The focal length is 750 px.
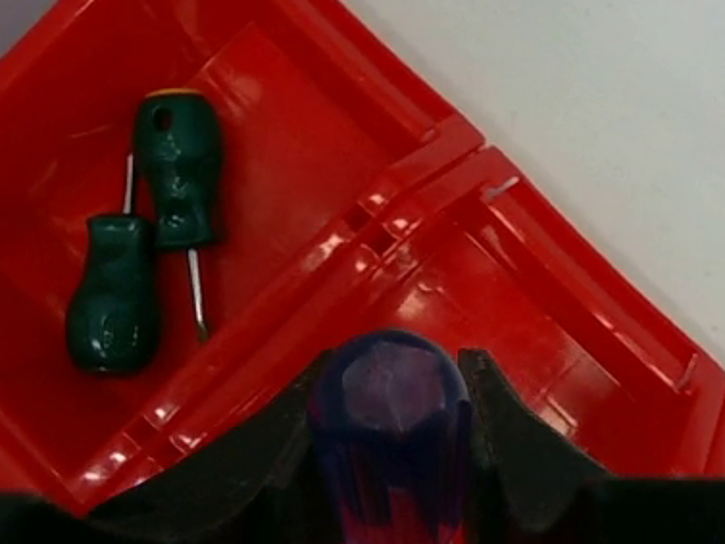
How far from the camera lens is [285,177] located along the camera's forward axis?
30.2 cm

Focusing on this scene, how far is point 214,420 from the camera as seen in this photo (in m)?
0.221

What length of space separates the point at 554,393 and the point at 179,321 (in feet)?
0.479

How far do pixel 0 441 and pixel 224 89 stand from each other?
15.6 centimetres

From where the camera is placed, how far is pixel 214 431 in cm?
22.1

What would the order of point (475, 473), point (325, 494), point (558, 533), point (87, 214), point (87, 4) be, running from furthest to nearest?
point (87, 214)
point (87, 4)
point (325, 494)
point (475, 473)
point (558, 533)

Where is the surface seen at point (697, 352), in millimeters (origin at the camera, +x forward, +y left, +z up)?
(245, -114, -27)

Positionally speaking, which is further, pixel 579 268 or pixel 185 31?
pixel 185 31

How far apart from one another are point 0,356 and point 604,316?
198 millimetres

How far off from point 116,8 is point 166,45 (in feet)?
0.113

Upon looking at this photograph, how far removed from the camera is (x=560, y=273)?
25.0cm

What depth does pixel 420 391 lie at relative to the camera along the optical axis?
0.100 meters

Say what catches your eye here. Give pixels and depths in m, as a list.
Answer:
- blue-handled screwdriver (389, 473): 0.102 m
- red tray (581, 321): 0.261 m

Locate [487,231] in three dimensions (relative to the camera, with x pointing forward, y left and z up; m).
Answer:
(0.269, -0.045, 0.015)

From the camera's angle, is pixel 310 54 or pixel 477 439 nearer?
pixel 477 439

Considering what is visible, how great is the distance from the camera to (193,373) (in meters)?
0.222

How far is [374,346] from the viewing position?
106mm

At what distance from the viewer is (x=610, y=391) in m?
0.279
